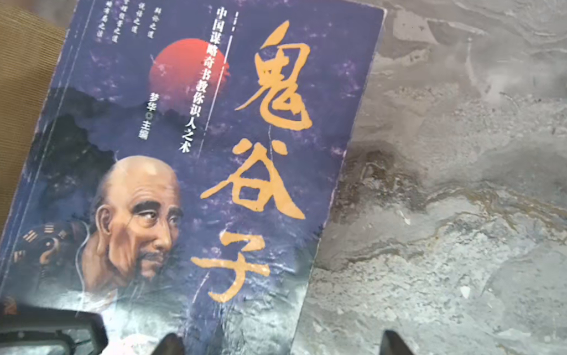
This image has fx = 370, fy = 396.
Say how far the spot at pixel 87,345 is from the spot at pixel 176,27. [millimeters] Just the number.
134

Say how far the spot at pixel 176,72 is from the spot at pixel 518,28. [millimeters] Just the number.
200

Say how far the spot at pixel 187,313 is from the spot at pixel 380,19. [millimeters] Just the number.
142

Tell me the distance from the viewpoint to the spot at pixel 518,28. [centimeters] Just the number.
21.6

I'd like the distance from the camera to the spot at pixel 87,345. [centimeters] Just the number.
16.4

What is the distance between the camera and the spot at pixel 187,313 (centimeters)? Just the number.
16.2

